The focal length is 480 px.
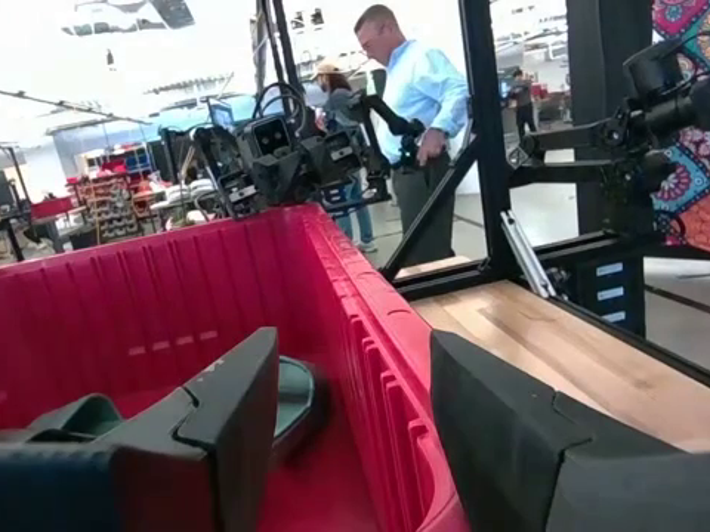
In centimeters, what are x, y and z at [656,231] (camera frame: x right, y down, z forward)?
(52.6, -6.1, 87.7)

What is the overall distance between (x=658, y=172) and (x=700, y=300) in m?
2.45

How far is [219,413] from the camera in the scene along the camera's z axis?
0.07m

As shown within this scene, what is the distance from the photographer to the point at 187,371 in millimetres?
637

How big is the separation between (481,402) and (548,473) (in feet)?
0.06

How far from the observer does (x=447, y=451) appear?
0.09m

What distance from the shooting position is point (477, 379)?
0.08 m

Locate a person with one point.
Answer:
(417,102)

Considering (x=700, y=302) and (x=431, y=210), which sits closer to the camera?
(x=431, y=210)

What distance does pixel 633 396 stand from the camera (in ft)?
1.52

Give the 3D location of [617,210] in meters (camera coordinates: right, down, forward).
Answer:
(0.465, -0.099, 0.887)

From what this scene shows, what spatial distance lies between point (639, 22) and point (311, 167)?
3.36 meters

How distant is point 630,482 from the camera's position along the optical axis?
1.98 inches

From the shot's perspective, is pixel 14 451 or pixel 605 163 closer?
pixel 14 451

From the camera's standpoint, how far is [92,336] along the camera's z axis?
0.60m

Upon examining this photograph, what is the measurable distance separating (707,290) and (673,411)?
9.921 ft

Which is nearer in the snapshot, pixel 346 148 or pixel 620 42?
pixel 346 148

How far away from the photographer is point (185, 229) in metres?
0.60
